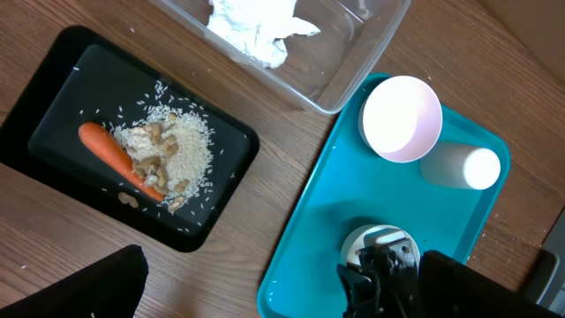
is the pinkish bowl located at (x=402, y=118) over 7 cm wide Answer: Yep
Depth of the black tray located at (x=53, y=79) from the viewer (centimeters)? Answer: The depth is 35.7 cm.
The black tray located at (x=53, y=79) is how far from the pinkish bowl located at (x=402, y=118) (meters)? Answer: About 0.476 m, straight-line.
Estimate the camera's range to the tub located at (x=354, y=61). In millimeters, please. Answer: It's about 381 mm away.
